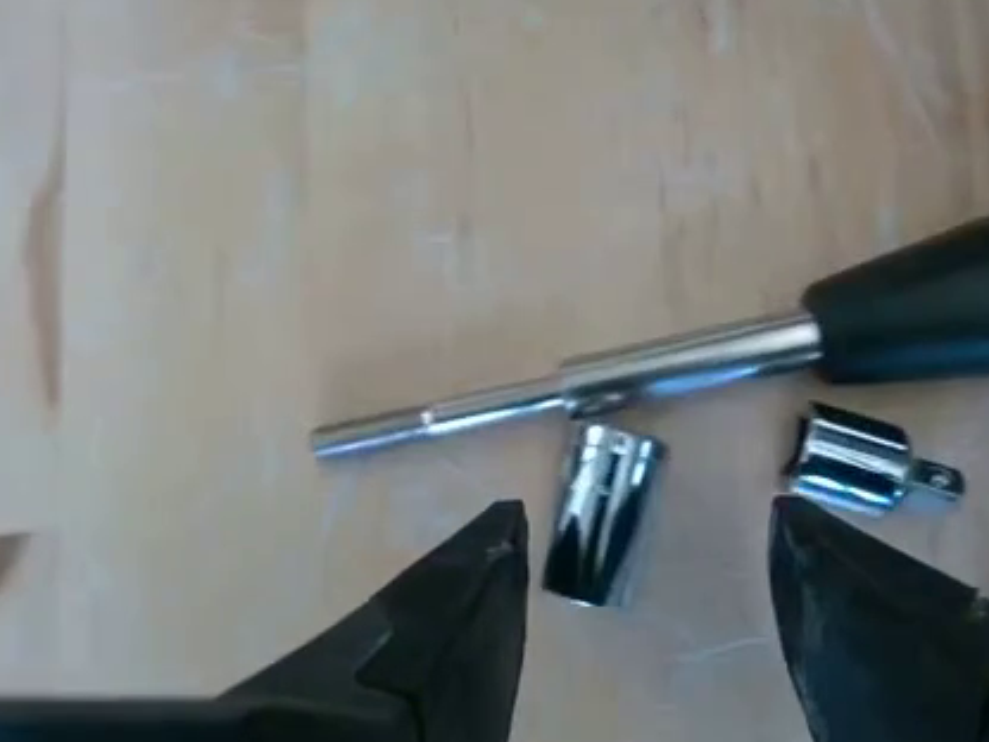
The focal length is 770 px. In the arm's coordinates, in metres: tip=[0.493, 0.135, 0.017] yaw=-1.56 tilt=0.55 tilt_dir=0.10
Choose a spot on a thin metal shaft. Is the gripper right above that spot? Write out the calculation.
Thin metal shaft: pixel (688, 362)
Going straight down, the gripper lands at: (654, 540)
Offset right in the image ~ 0.005 m
Offset up in the image ~ 0.028 m
Image right, in the arm's axes = (cos(yaw), sin(yaw)) = (cos(-1.56), sin(-1.56)) = (0.011, -1.000)
Image up, in the arm's axes = (-sin(yaw), cos(yaw)) = (1.000, 0.011)
Move = offset right * image right + offset up * image up = 0.005 * (0.011, -1.000) + 0.028 * (1.000, 0.011) = (0.028, -0.005) m
Target = tip + move = (0.493, 0.135) + (0.028, -0.005) = (0.521, 0.130) m
Length of the move = sqrt(0.028**2 + (-0.005)**2) = 0.028 m
Lined up (within 0.02 m)? 0.028 >= 0.02, so no
